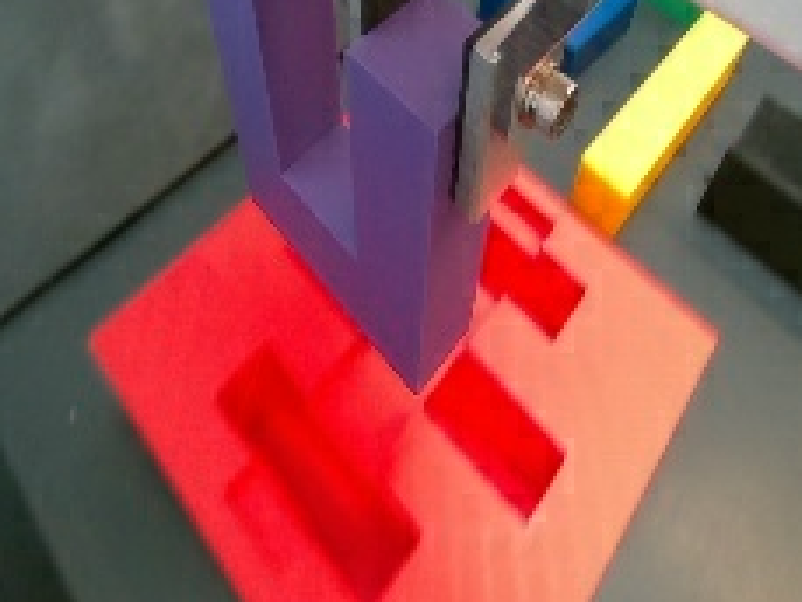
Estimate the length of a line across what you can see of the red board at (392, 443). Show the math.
Actual size ≈ 23.3 cm
Opposite edges: (231, 582), (617, 252)
Size in pixels = sqrt((617 - 231)^2 + (582 - 252)^2) = 508 px
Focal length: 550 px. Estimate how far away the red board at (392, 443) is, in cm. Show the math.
Depth = focal length * actual size / size in pixels = 550 * 23.3 / 508 = 25.2 cm
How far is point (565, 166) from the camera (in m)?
0.417
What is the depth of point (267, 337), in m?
0.275
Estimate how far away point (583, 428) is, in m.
0.260
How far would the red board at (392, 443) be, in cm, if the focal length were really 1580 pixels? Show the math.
Depth = focal length * actual size / size in pixels = 1580 * 23.3 / 508 = 72.5 cm
